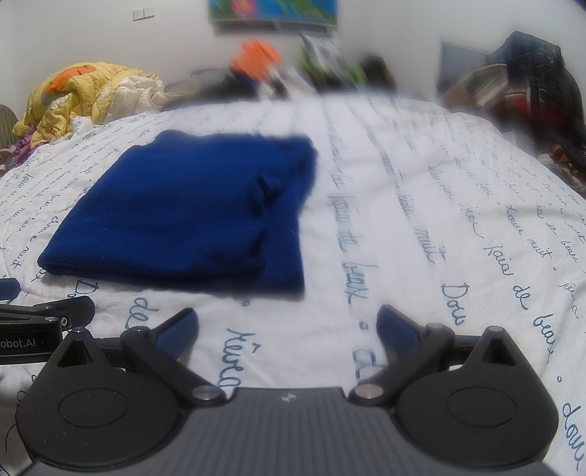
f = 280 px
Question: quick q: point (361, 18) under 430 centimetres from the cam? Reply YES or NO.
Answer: YES.

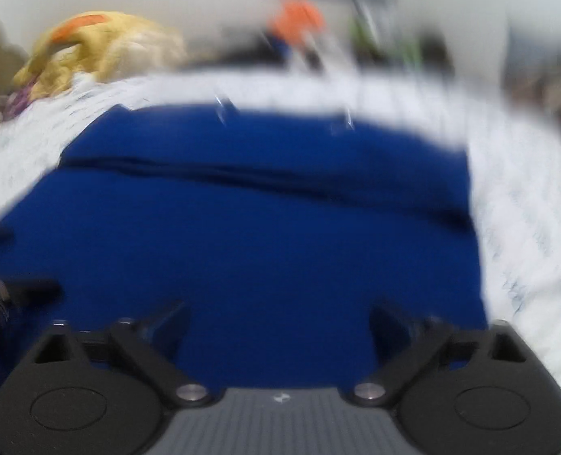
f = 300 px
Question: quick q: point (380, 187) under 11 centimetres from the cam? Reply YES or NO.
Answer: NO.

